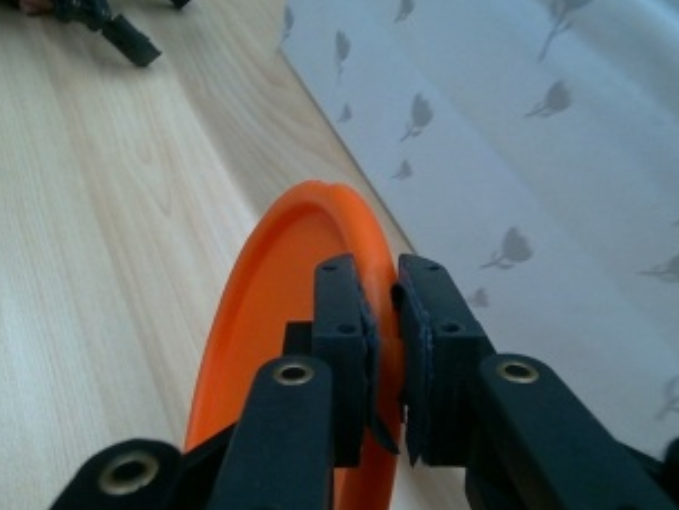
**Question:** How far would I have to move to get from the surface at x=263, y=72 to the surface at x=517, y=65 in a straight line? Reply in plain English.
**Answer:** Measured point to point, the surface at x=263, y=72 and the surface at x=517, y=65 are 26.1 cm apart.

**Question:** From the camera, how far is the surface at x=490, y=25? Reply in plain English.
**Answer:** Seen from the camera, the surface at x=490, y=25 lies at a depth of 21.7 cm.

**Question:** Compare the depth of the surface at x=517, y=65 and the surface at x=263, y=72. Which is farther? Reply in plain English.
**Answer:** Measured from the camera, the farther of the surface at x=517, y=65 and the surface at x=263, y=72 is the surface at x=263, y=72.

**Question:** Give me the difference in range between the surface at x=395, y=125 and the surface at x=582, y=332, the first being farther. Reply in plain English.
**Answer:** With the surface at x=582, y=332 set to zero depth, the surface at x=395, y=125 sits at 8.5 cm.

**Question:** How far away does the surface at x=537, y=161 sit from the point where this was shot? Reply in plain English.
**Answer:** The scene depth at the surface at x=537, y=161 is 21.6 cm.

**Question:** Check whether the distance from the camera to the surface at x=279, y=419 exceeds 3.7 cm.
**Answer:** yep

